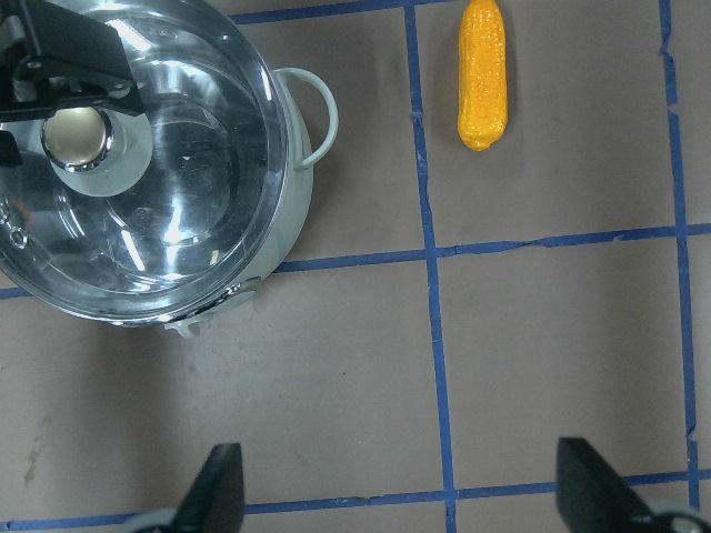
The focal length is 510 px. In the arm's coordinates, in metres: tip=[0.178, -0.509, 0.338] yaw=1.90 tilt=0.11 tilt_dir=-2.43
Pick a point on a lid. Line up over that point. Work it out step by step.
Lid: pixel (134, 215)
Where the gripper would land: (386, 329)
Error right in the image ≈ -0.209 m
Error up in the image ≈ 0.108 m
Image right, in the arm's axes = (cos(yaw), sin(yaw)) = (cos(1.90), sin(1.90)) = (-0.323, 0.946)
Image up, in the arm's axes = (-sin(yaw), cos(yaw)) = (-0.946, -0.323)
Move = error right × image right + error up × image up = -0.209 × (-0.323, 0.946) + 0.108 × (-0.946, -0.323) = (-0.035, -0.233) m
Target = tip + move = (0.178, -0.509) + (-0.035, -0.233) = (0.143, -0.742) m
Distance to move = √((-0.035)² + (-0.233)²) = 0.236 m
Lined up already (within 0.02 m)? 0.236 ≥ 0.02, so no
